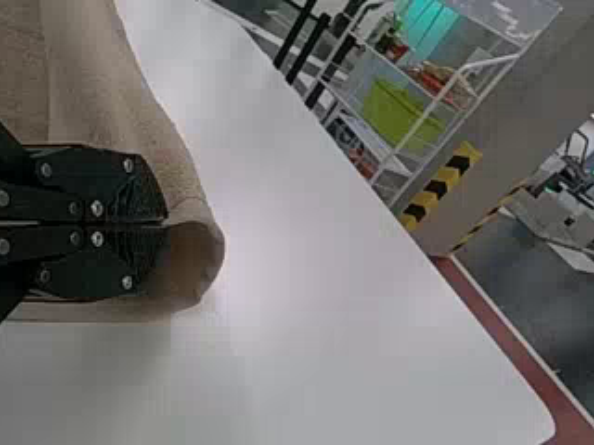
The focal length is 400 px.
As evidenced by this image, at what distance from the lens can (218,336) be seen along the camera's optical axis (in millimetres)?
286

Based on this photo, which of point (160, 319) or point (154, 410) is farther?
point (160, 319)

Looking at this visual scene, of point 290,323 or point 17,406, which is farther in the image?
point 290,323

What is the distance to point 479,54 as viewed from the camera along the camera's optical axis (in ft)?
7.359

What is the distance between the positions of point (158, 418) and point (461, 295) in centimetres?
285.1

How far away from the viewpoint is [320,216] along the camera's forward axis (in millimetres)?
516

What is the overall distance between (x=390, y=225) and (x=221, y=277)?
1.177 ft

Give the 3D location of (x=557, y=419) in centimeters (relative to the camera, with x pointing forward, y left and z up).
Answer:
(223.6, -147.3, -111.8)

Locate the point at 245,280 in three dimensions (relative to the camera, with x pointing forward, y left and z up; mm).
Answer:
(347, 44, -50)

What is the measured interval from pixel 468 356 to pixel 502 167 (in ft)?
7.676

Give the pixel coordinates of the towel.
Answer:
(104, 91)

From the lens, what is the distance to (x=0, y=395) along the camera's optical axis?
0.191 m

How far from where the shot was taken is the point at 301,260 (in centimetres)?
41.6

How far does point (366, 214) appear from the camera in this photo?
605mm

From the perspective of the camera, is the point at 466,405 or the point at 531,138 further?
the point at 531,138

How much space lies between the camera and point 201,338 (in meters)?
0.277

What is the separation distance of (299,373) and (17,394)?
17.6 cm

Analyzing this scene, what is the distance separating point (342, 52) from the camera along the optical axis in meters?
2.098
